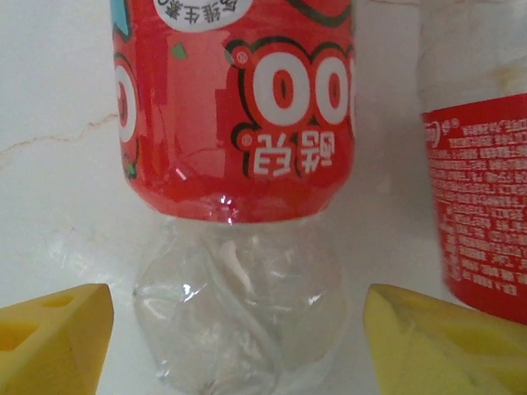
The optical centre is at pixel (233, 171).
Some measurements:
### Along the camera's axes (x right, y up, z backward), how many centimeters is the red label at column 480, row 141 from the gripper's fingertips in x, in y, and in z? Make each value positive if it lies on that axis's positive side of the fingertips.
(4.8, 4.0, 2.1)

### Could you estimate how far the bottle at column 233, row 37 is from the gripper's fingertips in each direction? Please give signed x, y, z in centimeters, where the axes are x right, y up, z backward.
(-0.1, 6.0, 2.4)

